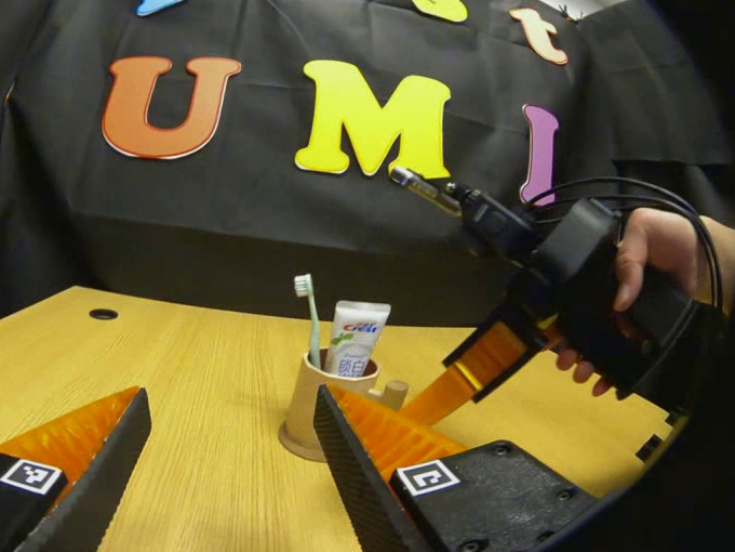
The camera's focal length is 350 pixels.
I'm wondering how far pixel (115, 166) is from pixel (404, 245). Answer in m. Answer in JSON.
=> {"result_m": 0.616}
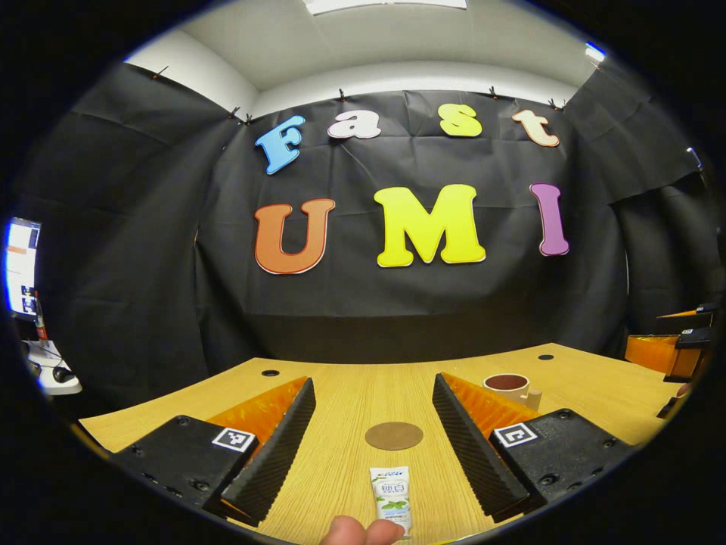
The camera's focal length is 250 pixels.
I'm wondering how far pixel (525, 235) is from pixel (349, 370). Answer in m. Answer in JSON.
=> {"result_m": 0.717}
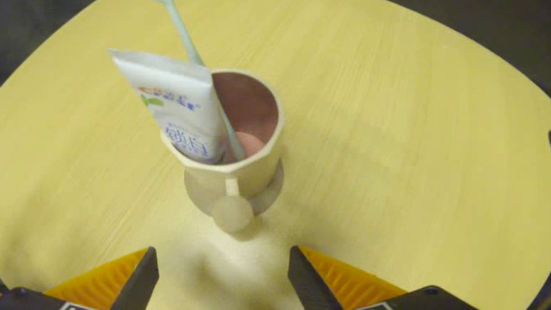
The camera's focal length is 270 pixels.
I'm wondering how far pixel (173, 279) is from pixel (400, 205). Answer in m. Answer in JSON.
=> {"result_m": 0.235}
